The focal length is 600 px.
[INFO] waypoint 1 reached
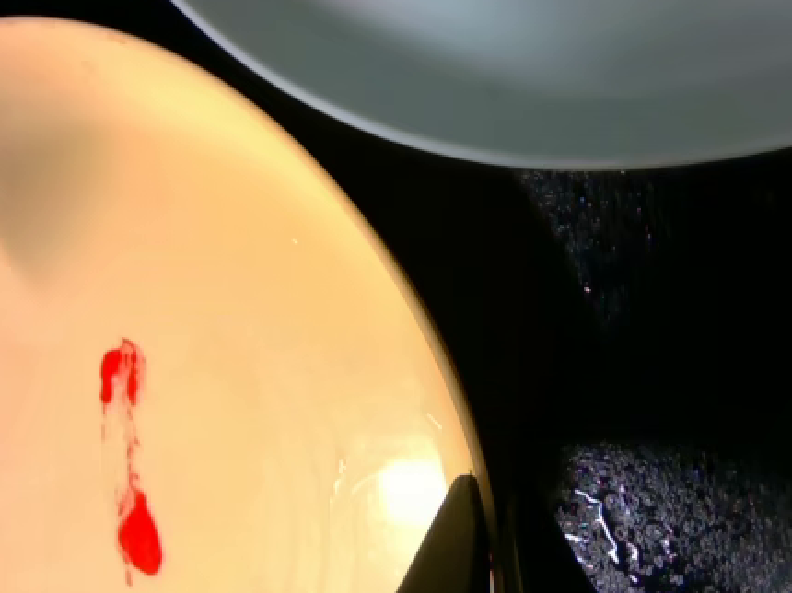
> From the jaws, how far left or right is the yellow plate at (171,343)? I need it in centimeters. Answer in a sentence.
It comes to 5.6cm left.
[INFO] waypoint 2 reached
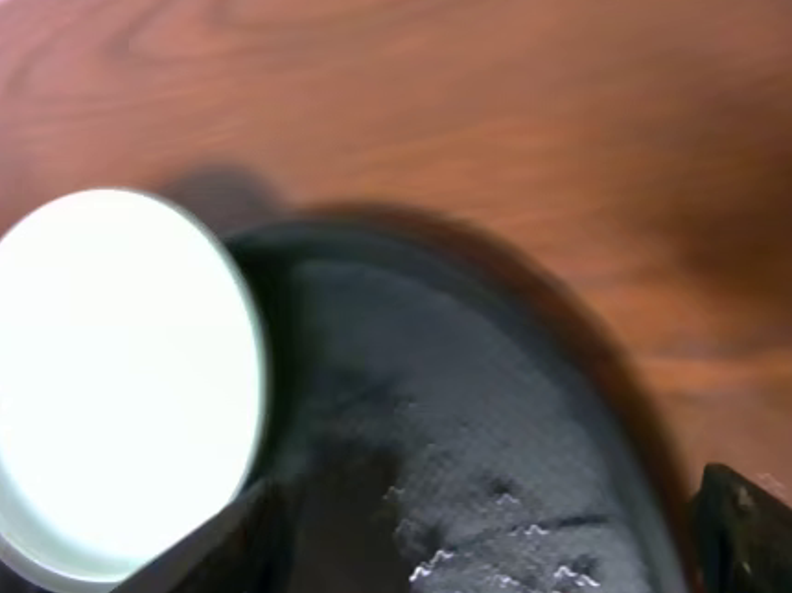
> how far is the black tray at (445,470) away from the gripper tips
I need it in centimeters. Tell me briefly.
14.8cm in a straight line.
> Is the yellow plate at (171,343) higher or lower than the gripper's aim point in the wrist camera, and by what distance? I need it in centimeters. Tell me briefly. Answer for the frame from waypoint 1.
Should be 1.9cm up.
